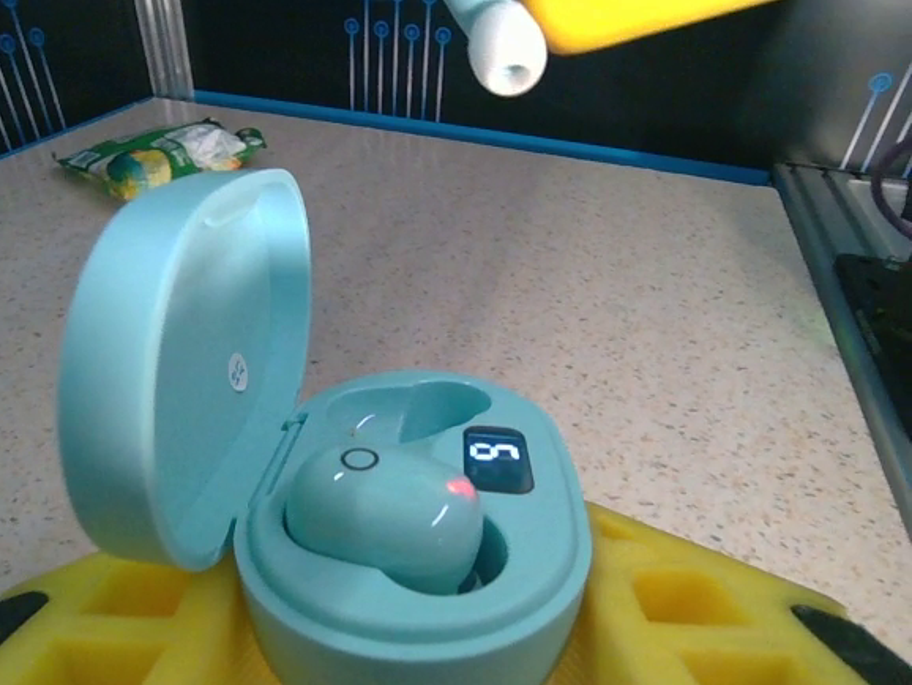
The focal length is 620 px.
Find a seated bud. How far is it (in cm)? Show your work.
Location: (384, 510)
Opposite edges: (295, 475), (481, 545)
Apparent size = √((481 − 295)² + (545 − 475)²) = 199 px
Actual size ≈ 2.1 cm
Depth = focal length × actual size / apparent size = 620 × 2.1 / 199 = 6.5 cm
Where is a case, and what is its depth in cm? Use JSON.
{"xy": [407, 633], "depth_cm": 5.3}
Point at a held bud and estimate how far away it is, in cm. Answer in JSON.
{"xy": [486, 13], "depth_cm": 8.8}
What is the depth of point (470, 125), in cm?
72.2
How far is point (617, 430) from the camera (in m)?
0.308
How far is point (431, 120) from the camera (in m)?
0.735
